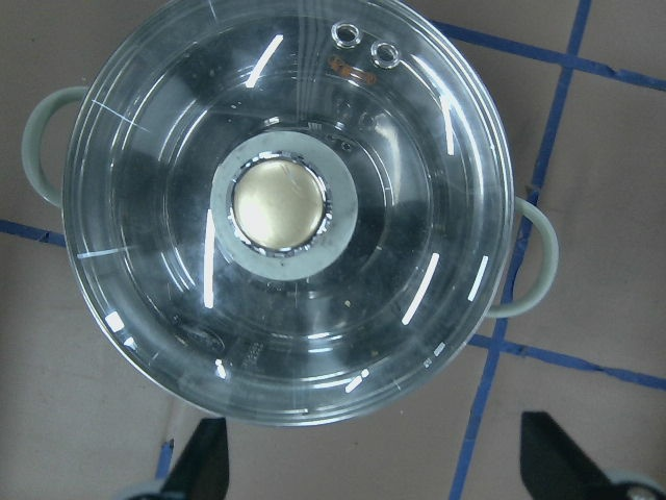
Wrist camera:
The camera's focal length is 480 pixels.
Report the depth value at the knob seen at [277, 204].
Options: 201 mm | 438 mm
201 mm

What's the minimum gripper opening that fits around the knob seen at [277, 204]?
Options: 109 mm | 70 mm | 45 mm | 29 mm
70 mm

